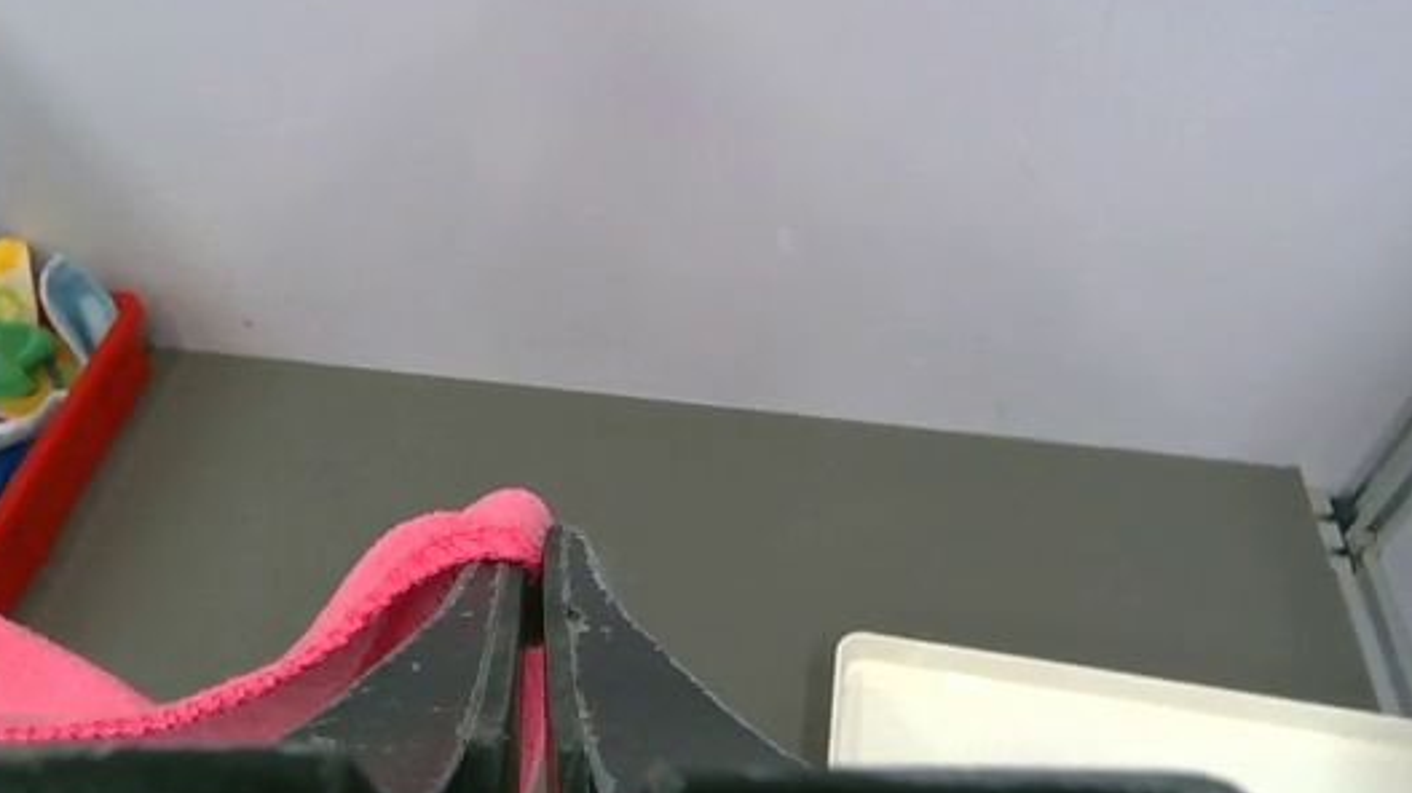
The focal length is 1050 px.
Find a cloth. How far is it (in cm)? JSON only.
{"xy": [1, 269], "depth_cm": 85.2}
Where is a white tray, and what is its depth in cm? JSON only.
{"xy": [1332, 772], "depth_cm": 55.9}
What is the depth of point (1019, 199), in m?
0.643
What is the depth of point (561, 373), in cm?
84.2
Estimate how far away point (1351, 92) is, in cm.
55.2
